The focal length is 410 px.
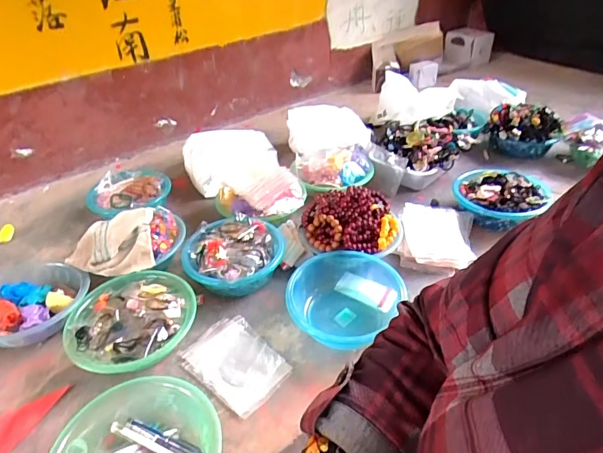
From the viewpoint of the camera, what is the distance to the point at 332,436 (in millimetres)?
316

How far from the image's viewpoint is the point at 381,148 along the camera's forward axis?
4.123 ft

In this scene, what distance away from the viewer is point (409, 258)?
965 mm

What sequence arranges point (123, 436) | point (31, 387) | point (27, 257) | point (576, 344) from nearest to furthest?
1. point (576, 344)
2. point (123, 436)
3. point (31, 387)
4. point (27, 257)

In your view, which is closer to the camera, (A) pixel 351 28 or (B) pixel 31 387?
(B) pixel 31 387

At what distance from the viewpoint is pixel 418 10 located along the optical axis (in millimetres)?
2005

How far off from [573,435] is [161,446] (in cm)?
61.2

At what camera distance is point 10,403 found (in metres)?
0.714

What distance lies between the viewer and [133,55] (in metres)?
1.463

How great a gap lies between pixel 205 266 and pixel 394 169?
2.023 feet

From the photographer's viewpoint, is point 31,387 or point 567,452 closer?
point 567,452

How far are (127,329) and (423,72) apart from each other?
1729 mm

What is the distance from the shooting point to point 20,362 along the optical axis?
0.787m

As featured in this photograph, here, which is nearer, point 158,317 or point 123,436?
point 123,436

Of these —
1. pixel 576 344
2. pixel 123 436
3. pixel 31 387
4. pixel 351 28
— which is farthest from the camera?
pixel 351 28

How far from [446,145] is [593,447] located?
1153 mm

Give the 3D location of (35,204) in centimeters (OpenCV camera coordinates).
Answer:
(-89.4, -7.4, 135.7)

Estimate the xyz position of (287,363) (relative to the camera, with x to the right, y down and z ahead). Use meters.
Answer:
(-0.026, 0.251, 0.763)

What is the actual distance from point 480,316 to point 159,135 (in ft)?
5.093

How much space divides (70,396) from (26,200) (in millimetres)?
864

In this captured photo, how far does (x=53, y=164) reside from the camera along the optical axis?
4.565 feet

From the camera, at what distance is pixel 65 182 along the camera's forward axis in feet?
4.629

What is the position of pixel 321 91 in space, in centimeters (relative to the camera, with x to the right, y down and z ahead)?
(9.6, -65.3, 202.0)
